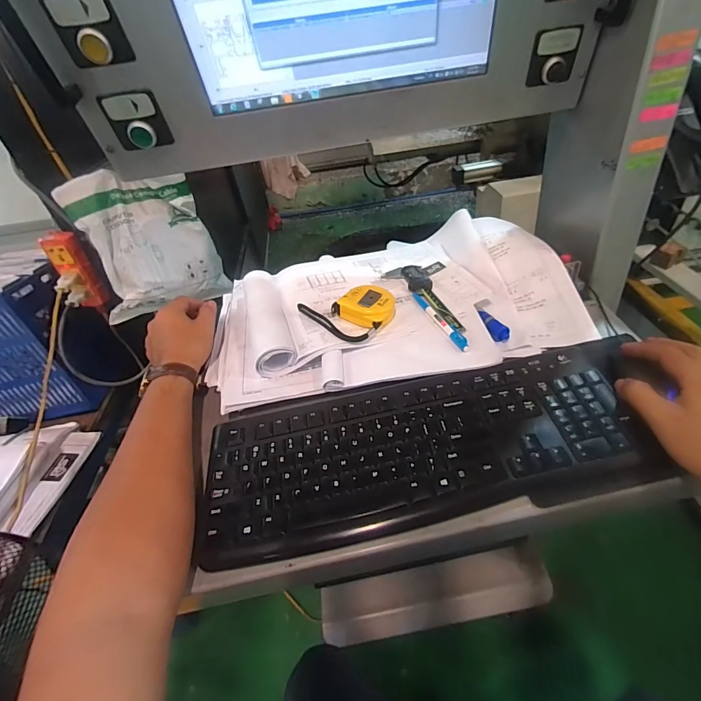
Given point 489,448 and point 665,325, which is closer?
point 489,448

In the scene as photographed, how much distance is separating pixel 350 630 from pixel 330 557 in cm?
96.9

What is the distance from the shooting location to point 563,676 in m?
1.053

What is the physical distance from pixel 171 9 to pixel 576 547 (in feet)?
4.641

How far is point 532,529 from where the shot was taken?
1.121 m

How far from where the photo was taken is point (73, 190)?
663mm

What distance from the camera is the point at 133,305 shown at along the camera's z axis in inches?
28.22

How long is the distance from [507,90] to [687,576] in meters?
1.148

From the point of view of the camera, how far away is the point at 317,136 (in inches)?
18.90

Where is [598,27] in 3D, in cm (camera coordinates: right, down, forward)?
(30.8, -40.0, 42.6)

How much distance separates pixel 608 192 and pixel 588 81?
0.151 metres

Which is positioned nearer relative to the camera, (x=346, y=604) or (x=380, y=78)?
(x=380, y=78)

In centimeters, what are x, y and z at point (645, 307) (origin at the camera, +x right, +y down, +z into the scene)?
(100.6, -15.0, 121.1)

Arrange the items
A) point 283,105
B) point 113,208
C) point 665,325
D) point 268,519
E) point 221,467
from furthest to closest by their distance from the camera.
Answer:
point 665,325 → point 113,208 → point 283,105 → point 221,467 → point 268,519

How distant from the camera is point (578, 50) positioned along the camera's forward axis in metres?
0.437

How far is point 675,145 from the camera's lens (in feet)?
1.555

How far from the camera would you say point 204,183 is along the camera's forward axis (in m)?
1.881

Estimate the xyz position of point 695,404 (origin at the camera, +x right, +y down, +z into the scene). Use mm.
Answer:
(314, 48, 324)

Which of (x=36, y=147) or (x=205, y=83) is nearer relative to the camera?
(x=205, y=83)

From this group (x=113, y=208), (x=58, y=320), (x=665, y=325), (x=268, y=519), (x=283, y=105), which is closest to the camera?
(x=268, y=519)

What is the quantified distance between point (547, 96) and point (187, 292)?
26.94 inches

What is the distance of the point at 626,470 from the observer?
1.131 ft

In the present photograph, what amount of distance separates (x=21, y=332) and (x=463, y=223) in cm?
95.1
